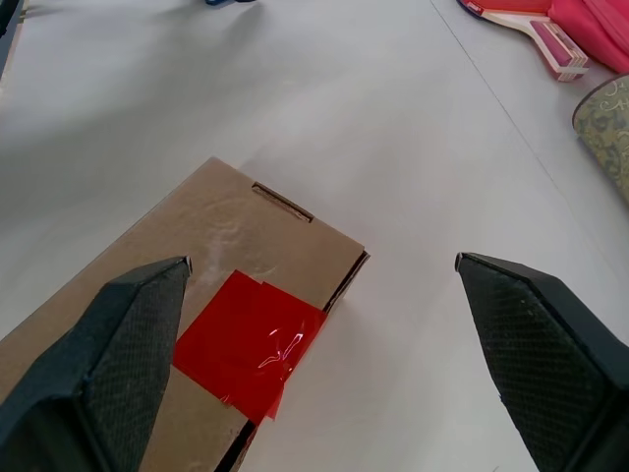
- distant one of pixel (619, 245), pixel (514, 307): Pixel (619, 245).
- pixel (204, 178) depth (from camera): 184 mm.
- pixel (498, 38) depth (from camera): 398 mm.
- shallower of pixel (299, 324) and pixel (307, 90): Pixel (299, 324).
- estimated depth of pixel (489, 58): 376 mm.
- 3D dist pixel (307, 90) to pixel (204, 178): 172 mm.
